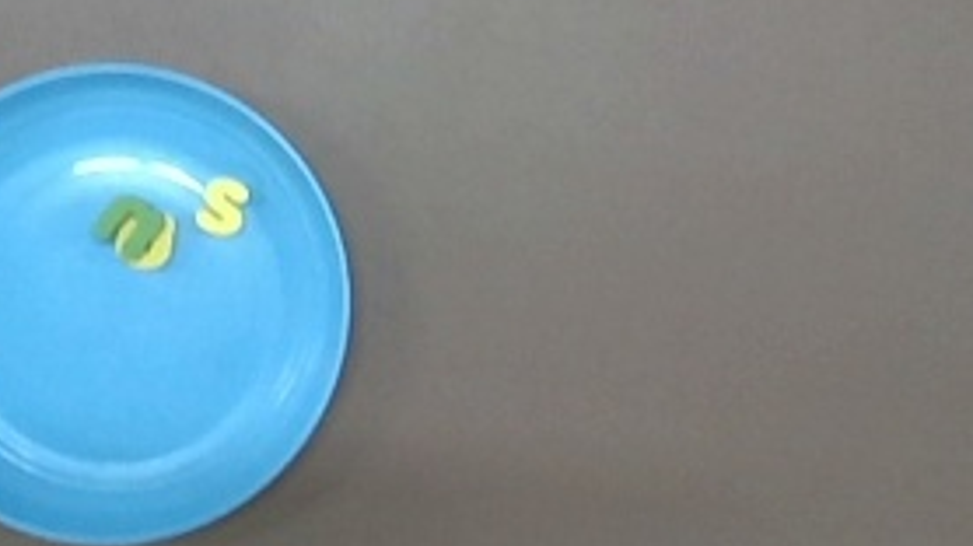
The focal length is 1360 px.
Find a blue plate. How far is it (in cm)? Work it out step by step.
Position in the image: (103, 397)
Endpoints: (108, 68), (108, 544)
Apparent size = 544 - 68 = 476 px
Real size: about 19.8 cm
Depth = focal length * real size / apparent size = 1360 * 19.8 / 476 = 56.6 cm
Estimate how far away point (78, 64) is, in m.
0.58
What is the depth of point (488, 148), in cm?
59.7
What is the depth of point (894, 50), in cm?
61.3
